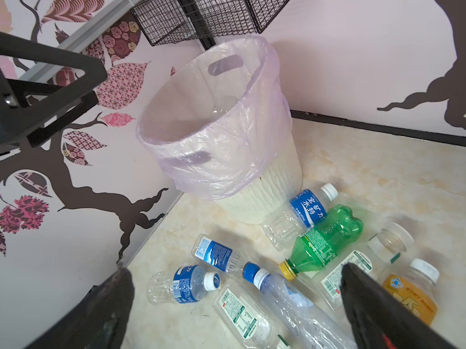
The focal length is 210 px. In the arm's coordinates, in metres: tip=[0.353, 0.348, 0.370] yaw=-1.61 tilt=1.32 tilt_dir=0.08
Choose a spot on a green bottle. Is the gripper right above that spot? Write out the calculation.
Green bottle: pixel (337, 231)
Where the gripper would land: below the picture
Offset right in the picture ~ 0.055 m
Offset up in the picture ~ 0.150 m
Picture right, in the arm's axes = (cos(yaw), sin(yaw)) = (cos(-1.61), sin(-1.61)) = (-0.039, -0.999)
Picture up, in the arm's axes = (-sin(yaw), cos(yaw)) = (0.999, -0.039)
Move = offset right * picture right + offset up * picture up = 0.055 * (-0.039, -0.999) + 0.150 * (0.999, -0.039) = (0.148, -0.061) m
Target = tip + move = (0.353, 0.348) + (0.148, -0.061) = (0.501, 0.287) m
Distance to move = sqrt(0.148**2 + (-0.061)**2) = 0.160 m
Lined up (within 0.02 m)? 0.160 >= 0.02, so no
